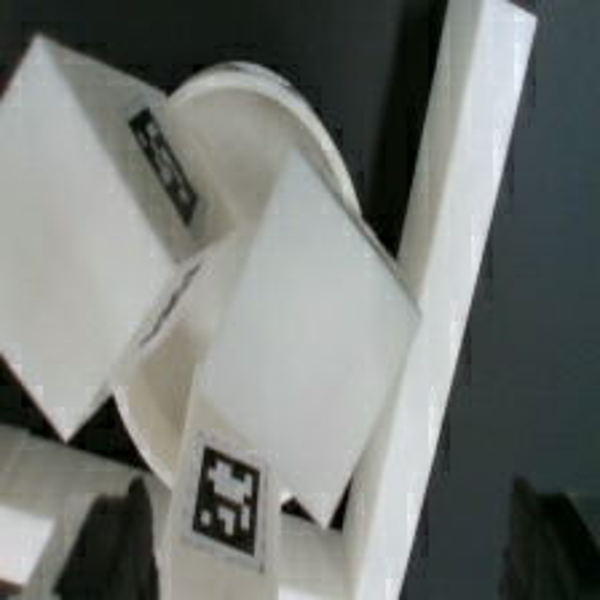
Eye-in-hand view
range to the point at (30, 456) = 18.3 centimeters.
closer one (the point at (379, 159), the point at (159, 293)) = The point at (159, 293).
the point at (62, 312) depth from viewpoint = 9.3 centimeters.
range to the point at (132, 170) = 9.6 centimeters.
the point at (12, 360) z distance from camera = 9.3 centimeters.
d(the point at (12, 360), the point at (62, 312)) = 1.3 centimeters.
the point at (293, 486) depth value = 9.8 centimeters.
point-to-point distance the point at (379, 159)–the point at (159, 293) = 11.7 centimeters.
